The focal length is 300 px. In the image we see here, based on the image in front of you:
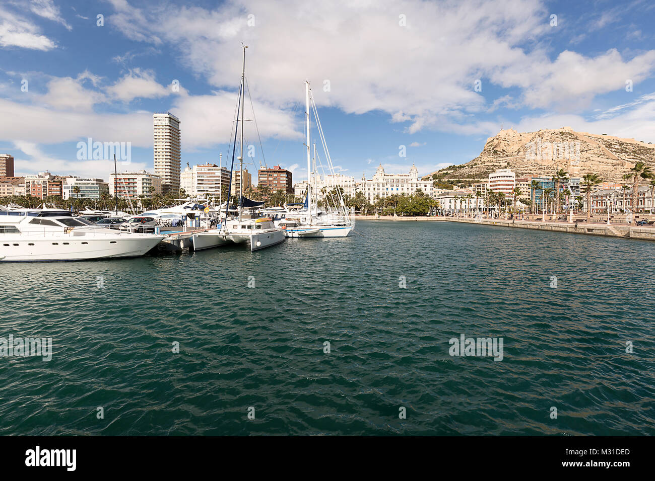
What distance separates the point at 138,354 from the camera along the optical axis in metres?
11.8

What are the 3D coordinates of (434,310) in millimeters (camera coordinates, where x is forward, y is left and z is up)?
(17031, -6040, -3937)

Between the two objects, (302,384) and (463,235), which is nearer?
(302,384)

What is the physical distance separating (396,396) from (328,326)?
595 centimetres

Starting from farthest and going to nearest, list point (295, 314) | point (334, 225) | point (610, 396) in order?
point (334, 225) → point (295, 314) → point (610, 396)

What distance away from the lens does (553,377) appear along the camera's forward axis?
10289mm

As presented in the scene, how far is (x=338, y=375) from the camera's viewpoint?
10.3 meters

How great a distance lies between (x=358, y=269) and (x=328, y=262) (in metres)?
4.42

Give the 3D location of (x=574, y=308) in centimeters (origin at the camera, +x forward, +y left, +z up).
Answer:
(1752, -1434, -396)

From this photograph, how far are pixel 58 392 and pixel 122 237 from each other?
88.6ft

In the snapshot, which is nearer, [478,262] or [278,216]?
[478,262]

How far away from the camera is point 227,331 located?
14.1 meters

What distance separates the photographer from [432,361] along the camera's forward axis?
37.1ft

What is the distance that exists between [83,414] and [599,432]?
13666 millimetres

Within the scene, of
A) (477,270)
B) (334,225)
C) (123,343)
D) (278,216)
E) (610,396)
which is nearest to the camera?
(610,396)

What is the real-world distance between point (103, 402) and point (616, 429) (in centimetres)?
1401

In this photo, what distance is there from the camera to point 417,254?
3944 centimetres

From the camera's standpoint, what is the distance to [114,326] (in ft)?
47.8

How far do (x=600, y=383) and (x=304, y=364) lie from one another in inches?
389

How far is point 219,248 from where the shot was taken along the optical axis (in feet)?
140

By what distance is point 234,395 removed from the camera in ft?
30.1

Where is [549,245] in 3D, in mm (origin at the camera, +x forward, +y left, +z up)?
(47375, -34909, -830)
